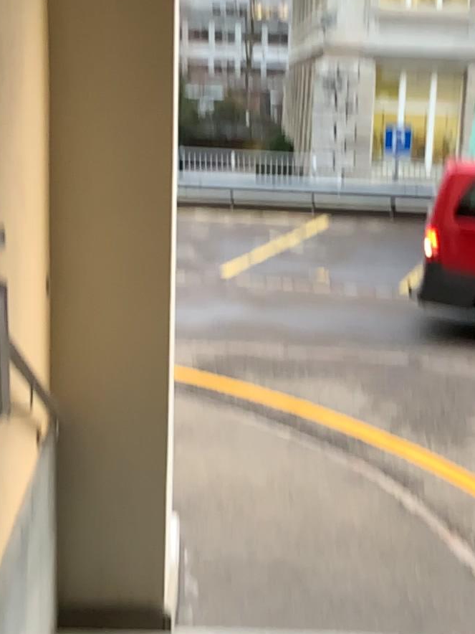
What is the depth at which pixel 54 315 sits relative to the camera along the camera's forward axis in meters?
4.50

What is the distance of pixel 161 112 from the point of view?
14.1ft

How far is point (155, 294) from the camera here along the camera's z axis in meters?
4.47

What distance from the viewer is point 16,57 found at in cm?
328

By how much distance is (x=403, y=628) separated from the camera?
4491mm

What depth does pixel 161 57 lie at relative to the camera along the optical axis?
4252mm

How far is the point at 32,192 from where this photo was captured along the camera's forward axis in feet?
11.9

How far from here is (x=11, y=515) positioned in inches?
119
